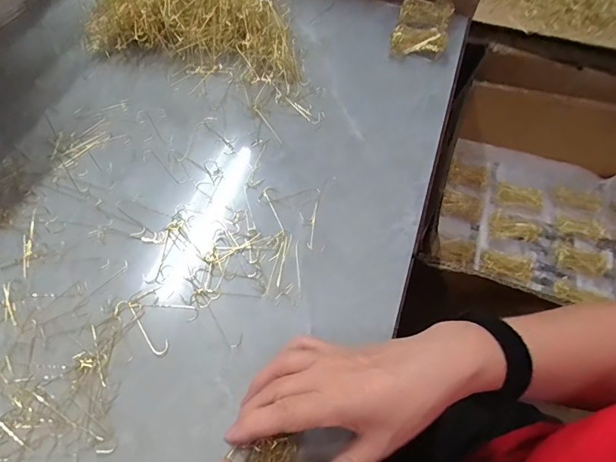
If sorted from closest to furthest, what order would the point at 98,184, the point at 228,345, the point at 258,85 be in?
the point at 228,345 < the point at 98,184 < the point at 258,85

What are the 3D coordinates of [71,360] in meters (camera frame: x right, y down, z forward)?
(-0.191, 0.105, 0.331)

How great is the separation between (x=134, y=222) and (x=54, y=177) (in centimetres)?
11.3

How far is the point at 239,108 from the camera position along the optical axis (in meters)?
0.509

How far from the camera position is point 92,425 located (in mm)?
306

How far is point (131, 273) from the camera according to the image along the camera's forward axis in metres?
0.379

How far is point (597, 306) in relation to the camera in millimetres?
337

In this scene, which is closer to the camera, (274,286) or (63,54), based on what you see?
(274,286)

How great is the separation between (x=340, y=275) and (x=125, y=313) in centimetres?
19.3

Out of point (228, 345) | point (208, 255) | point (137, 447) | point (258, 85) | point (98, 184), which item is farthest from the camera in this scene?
point (258, 85)

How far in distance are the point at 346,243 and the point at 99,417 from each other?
0.836 feet

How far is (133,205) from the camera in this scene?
42.2cm

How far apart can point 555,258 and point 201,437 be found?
58.3 centimetres

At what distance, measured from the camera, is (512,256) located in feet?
2.149

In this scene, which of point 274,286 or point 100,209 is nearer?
point 274,286

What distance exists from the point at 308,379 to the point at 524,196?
57.9 cm

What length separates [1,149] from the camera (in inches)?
18.07

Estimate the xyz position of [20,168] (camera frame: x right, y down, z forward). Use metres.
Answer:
(-0.309, -0.067, 0.445)

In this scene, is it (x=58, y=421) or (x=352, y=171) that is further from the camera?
(x=352, y=171)

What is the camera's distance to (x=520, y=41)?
28.87 inches

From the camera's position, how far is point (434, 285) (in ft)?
1.980

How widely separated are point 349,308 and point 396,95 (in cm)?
28.7

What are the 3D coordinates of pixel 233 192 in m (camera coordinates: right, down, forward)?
(-0.077, -0.039, 0.434)
